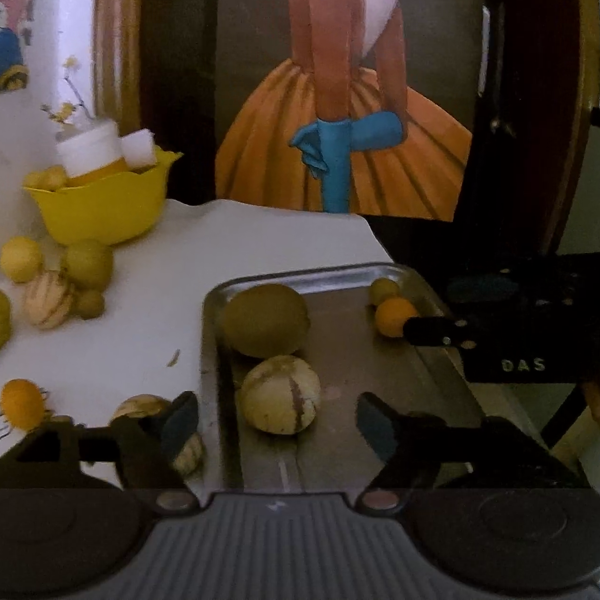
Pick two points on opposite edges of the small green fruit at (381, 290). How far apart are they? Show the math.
Real span ≈ 2.8 cm
Edge pixels: (368, 296), (397, 283)
Apparent span = √((397 − 368)² + (296 − 283)²) = 32 px
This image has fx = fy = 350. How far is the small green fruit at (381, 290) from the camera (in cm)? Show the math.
Distance from the camera = focal length × real span ÷ apparent span = 350 × 2.8 ÷ 32 = 30.6 cm
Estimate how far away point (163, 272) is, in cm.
35.9
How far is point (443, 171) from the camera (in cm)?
72.2
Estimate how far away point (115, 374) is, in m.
0.239
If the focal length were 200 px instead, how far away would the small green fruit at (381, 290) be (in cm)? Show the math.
Distance from the camera = focal length × real span ÷ apparent span = 200 × 2.8 ÷ 32 = 17.5 cm
